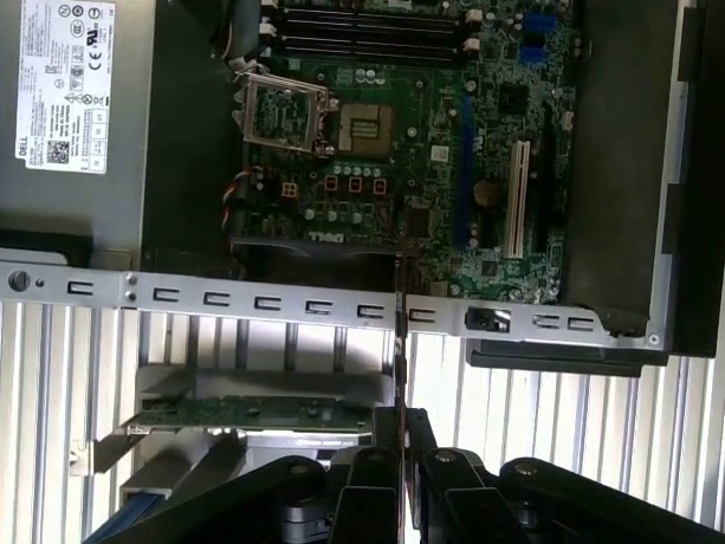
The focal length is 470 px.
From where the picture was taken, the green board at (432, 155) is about 35.4 centimeters away.
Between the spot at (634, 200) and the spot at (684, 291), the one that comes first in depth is the spot at (684, 291).
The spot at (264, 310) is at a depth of 20.0 centimeters.
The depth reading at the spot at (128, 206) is 21.6 centimeters.
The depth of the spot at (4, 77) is 21.6 centimeters.
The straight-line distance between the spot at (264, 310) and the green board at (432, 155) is 20.8 centimeters.
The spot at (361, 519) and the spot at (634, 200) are 22.1 centimeters apart.
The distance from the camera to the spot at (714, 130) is 19.9 centimeters.
